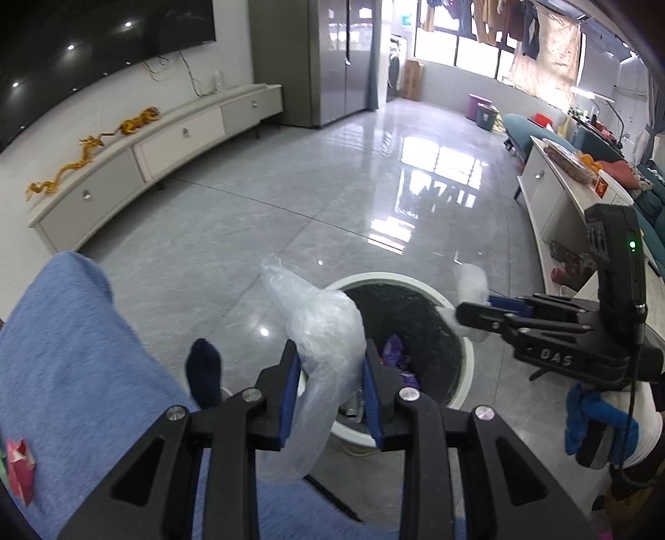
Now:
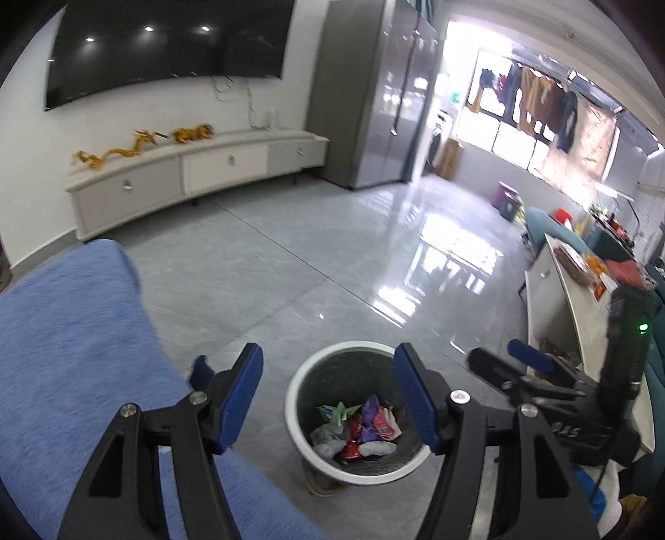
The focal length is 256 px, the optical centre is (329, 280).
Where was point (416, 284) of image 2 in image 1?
[407, 208]
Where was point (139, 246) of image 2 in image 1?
[117, 249]
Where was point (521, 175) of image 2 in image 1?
[491, 85]
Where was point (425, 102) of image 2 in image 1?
[374, 30]
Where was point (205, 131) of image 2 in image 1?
[150, 114]
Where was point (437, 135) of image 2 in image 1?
[395, 59]
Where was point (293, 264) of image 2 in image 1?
[274, 214]
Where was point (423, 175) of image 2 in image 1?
[388, 100]
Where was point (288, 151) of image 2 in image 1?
[242, 107]
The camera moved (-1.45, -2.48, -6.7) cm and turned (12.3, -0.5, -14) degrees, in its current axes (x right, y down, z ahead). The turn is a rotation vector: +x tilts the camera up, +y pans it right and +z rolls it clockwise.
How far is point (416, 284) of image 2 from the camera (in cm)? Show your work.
In image 1: (407, 208)
Lens distortion: small
Without the rotation = (407, 208) rotated by (-12.3, 0.5, 14) degrees = (415, 285)
Parallax in x = 415 - 416 = -1 px, too small to triangulate
Depth: about 117.1 cm
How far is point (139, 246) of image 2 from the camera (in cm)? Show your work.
In image 1: (117, 249)
Lens distortion: too large to triangulate
Depth: about 100.5 cm
